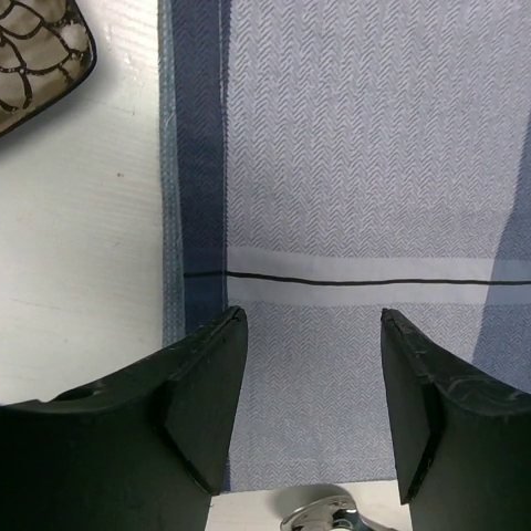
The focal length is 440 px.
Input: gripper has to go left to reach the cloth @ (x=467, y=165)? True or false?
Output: false
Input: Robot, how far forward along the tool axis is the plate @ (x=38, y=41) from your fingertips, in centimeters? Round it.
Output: roughly 9 cm
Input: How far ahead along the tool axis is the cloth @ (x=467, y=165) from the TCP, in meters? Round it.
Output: roughly 0.11 m
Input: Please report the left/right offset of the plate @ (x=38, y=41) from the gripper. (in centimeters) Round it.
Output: left: 10 cm
